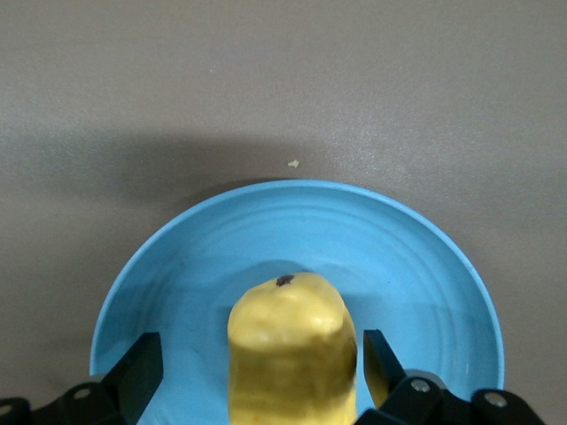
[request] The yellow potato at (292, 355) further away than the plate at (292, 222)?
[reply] no
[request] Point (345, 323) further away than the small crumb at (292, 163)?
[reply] no
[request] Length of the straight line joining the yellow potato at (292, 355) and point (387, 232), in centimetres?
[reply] Between the yellow potato at (292, 355) and point (387, 232), the distance is 7.1 centimetres.
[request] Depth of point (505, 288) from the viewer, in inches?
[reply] The z-distance from the camera to point (505, 288) is 7.0 inches.
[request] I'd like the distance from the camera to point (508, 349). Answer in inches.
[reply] From where the picture was taken, point (508, 349) is about 7.2 inches away.
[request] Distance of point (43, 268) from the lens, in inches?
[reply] Point (43, 268) has a depth from the camera of 6.9 inches.
